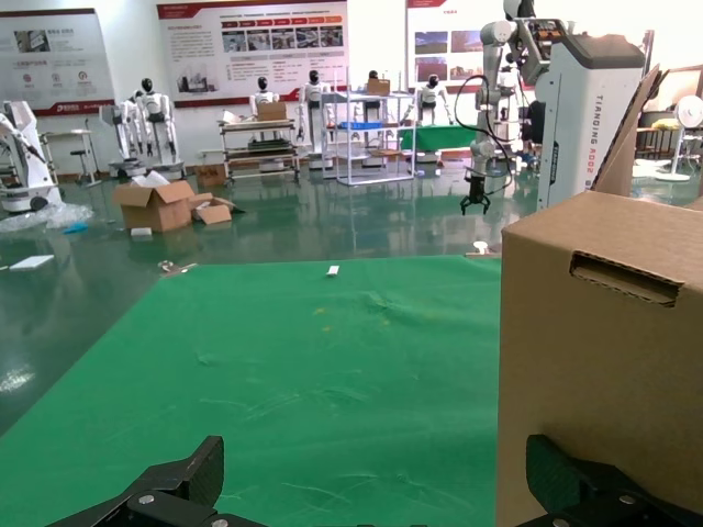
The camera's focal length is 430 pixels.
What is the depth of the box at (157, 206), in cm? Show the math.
Real size ~ 54.5 cm
Opposite edges: (123, 209), (188, 205)
Size in the image = sqrt((188 - 123)**2 + (209 - 205)**2) = 65 px
Distance = focal length * real size / size in the image = 430 * 54.5 / 65 = 360.5 cm
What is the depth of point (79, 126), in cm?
587.0
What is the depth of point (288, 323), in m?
0.71
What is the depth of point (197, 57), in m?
5.83
